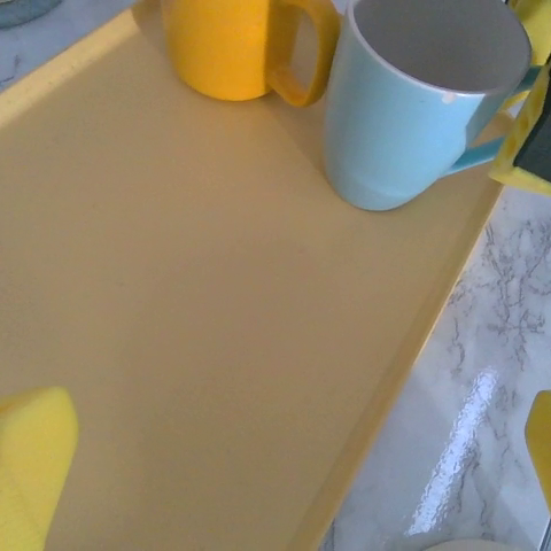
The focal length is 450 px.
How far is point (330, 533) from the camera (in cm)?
19.7
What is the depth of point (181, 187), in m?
0.26
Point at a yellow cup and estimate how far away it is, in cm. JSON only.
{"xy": [231, 46], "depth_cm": 24.4}
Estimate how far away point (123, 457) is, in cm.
19.3
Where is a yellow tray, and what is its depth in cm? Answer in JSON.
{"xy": [149, 249], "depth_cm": 23.6}
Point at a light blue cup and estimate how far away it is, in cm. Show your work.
Pixel: (425, 69)
Edges: (327, 105), (501, 105)
Span in pixels = 501 - 327 = 174 px
Physical span ≈ 8.1 cm
Distance from the camera = focal length · physical span / span in pixels = 450 · 8.1 / 174 = 20.9 cm
